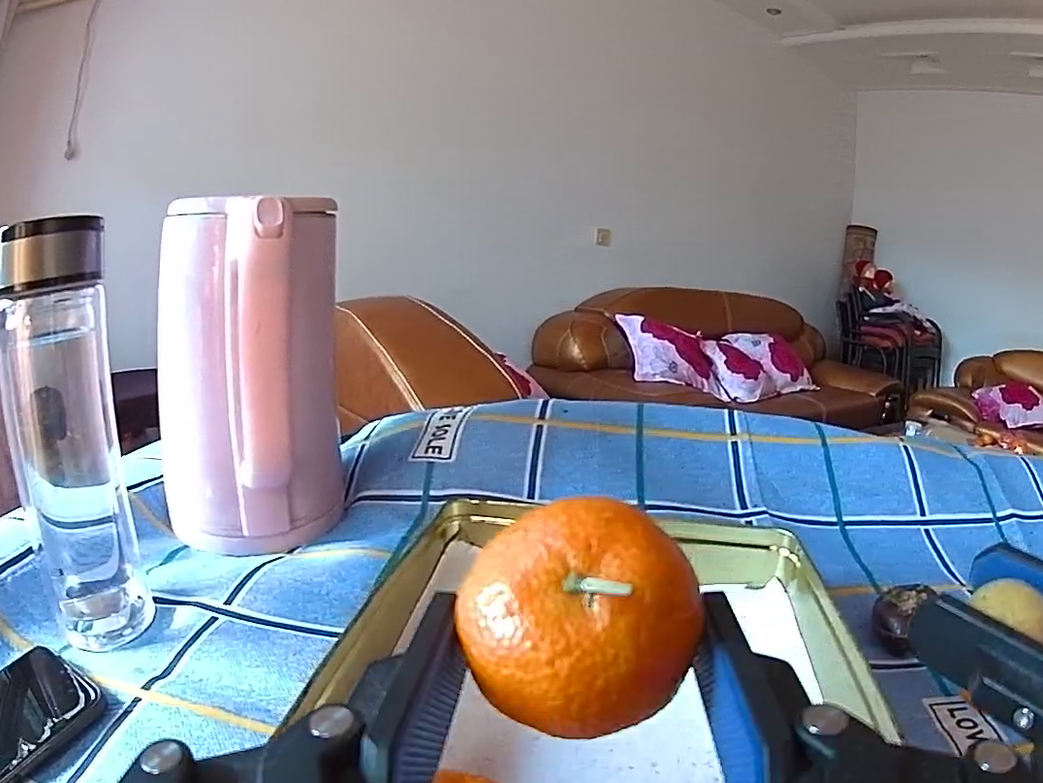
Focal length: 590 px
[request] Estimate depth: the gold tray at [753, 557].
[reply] It's about 32.1 cm away.
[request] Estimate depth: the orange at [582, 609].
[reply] It's about 9.2 cm away.
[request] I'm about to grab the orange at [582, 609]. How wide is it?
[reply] Around 4.2 cm, I'd say.
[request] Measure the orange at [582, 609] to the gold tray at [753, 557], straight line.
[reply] ~25.0 cm
